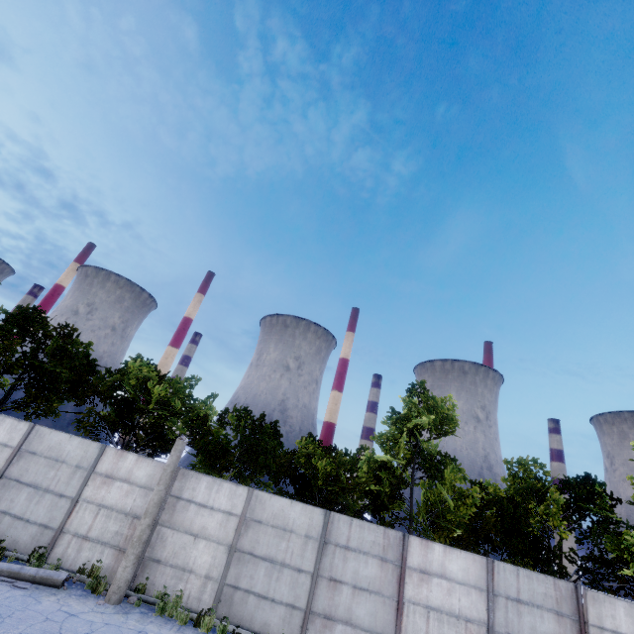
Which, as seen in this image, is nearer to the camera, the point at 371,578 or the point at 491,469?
the point at 371,578

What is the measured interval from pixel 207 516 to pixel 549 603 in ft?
38.8

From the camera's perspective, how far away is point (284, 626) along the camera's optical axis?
994cm

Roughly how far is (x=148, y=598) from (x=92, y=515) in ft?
11.1

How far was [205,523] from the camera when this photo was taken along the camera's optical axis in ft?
36.4

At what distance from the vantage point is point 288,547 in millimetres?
10883

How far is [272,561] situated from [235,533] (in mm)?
1562

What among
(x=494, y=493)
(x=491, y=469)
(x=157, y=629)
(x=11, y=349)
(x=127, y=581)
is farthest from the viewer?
(x=491, y=469)

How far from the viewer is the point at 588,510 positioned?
17641mm

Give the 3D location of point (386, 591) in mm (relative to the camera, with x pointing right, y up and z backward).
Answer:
(2317, -9119, -10516)

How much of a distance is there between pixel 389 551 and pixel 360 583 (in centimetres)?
141

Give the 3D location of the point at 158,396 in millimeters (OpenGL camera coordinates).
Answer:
(-8629, -4355, -17312)

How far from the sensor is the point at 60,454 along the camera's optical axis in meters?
11.9

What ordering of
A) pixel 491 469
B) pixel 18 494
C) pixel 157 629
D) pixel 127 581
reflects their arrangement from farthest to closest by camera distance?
1. pixel 491 469
2. pixel 18 494
3. pixel 127 581
4. pixel 157 629

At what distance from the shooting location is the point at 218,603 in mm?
10117

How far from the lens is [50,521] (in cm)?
1095

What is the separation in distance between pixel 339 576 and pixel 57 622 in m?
7.74

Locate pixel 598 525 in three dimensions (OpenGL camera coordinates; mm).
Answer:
(15017, -11111, -16891)

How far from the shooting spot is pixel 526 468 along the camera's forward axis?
1712 cm

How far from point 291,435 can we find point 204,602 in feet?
220

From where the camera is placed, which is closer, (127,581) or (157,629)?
(157,629)

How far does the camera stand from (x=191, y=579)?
34.0ft

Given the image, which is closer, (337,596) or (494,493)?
(337,596)
